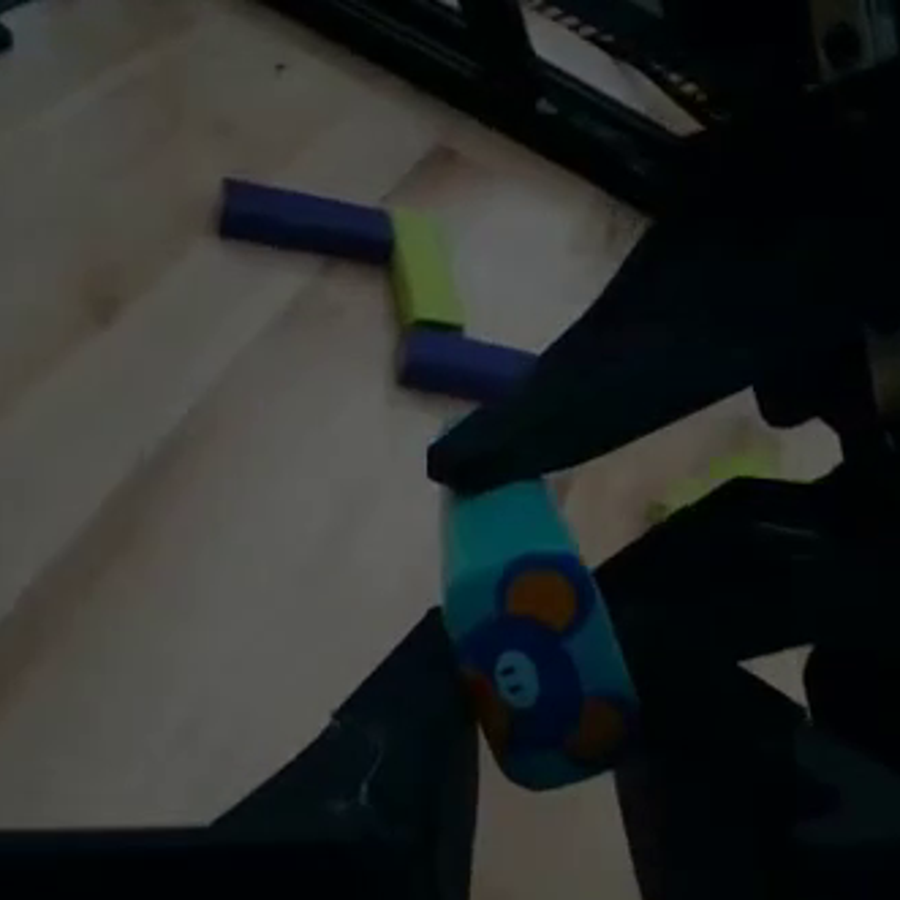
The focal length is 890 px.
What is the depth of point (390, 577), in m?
0.305
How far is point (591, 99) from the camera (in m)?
0.532
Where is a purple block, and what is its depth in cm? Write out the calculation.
Location: (270, 216)
Edge pixels: (222, 207), (393, 237)
Size in the image = √((393 − 222)² + (237 − 207)²) = 174 px
Actual size ≈ 7.5 cm
Distance from the camera = focal length × actual size / size in the image = 890 × 7.5 / 174 = 38.4 cm
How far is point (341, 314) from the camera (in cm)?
37.5
